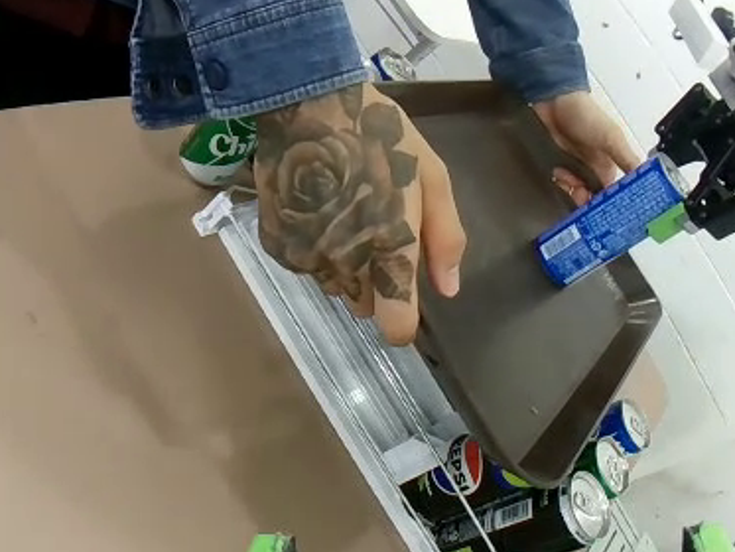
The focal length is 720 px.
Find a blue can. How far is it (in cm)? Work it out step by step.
Pixel: (609, 225)
Edge pixels: (594, 195), (629, 248)
Apparent span = sqrt((629 - 594)^2 + (248 - 195)^2) = 64 px
Real span ≈ 5.0 cm
Distance = focal length * real span / apparent span = 720 * 5.0 / 64 = 56.2 cm
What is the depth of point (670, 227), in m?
0.52
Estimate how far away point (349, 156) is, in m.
0.36
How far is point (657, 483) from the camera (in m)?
2.01
